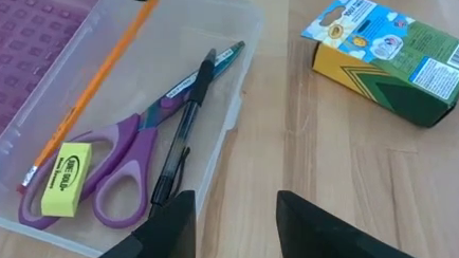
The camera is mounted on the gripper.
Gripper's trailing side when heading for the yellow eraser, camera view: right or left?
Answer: right
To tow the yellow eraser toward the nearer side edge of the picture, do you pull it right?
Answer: no
